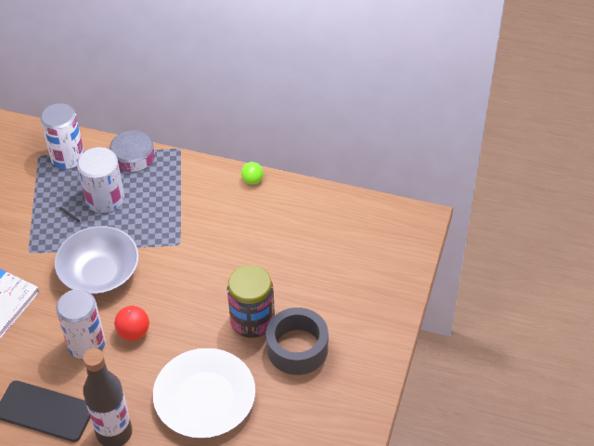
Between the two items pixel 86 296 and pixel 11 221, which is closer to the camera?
pixel 86 296

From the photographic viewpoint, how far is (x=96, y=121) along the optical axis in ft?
9.289

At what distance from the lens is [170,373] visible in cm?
201.1

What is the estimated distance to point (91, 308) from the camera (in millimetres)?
1966

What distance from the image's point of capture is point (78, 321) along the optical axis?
1.954 meters

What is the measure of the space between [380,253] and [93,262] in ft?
1.723

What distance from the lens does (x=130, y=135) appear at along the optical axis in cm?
232.2

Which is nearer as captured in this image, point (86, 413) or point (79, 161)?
point (86, 413)

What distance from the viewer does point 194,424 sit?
77.13 inches

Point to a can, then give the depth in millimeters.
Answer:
(80,322), 1958 millimeters

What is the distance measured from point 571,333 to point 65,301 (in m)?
1.574

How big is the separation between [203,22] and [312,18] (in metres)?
0.245

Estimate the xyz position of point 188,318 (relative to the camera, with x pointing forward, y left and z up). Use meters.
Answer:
(2.097, 0.190, -0.167)

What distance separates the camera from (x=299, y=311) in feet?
6.709

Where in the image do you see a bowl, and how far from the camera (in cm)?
[96,259], 217.4 cm

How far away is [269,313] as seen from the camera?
6.673ft

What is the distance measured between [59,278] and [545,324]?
1477 millimetres

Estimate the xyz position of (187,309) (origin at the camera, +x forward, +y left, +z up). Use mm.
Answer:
(2108, 193, -154)

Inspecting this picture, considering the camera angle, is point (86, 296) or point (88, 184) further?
point (88, 184)
